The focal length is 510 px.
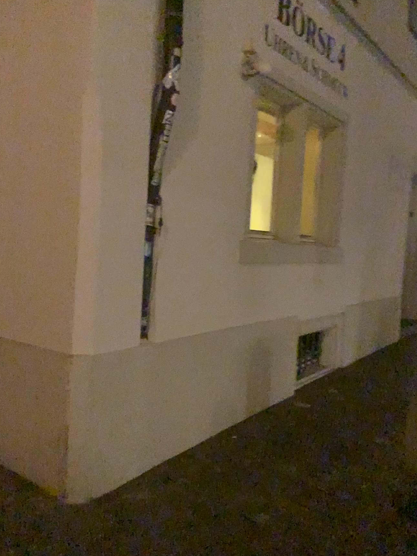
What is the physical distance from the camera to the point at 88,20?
2494 millimetres

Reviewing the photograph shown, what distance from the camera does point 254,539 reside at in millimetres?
2488

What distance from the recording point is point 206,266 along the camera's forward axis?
3440mm

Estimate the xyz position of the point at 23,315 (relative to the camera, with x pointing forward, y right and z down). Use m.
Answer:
(2.87, -1.04, 0.21)

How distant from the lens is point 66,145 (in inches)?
104

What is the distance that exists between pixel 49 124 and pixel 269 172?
241 centimetres

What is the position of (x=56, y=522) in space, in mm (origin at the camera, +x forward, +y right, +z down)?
(2473, -726, 1170)

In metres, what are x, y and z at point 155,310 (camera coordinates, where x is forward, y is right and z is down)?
(3.07, -0.31, 0.19)

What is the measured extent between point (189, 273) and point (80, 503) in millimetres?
1451

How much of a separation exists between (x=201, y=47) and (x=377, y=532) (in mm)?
2939

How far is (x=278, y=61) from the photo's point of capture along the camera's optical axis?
4029mm

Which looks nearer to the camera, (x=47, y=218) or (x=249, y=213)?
(x=47, y=218)

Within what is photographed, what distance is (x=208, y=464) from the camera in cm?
321

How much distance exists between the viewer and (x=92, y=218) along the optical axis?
260 centimetres

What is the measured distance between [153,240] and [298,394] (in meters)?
2.39

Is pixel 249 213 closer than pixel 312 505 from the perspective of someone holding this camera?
No

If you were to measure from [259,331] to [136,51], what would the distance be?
2302 millimetres

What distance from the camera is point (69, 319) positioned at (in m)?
2.63

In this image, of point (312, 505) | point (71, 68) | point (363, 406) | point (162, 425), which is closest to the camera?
point (71, 68)

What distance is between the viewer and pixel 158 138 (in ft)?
9.63

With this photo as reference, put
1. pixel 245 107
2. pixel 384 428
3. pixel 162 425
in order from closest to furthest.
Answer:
pixel 162 425 < pixel 245 107 < pixel 384 428

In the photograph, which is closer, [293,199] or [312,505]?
[312,505]

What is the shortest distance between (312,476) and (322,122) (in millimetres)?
3100
